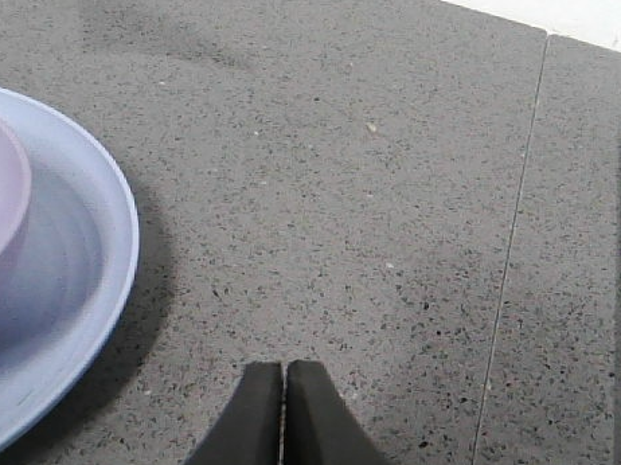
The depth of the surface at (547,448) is 10.1 inches.
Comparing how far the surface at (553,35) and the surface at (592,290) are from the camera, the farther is the surface at (553,35).
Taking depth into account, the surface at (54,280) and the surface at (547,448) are 8.0 inches apart.
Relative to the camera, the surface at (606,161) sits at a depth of 15.8 inches.
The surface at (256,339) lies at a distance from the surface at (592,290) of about 6.5 inches.
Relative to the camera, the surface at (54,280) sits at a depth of 10.5 inches.
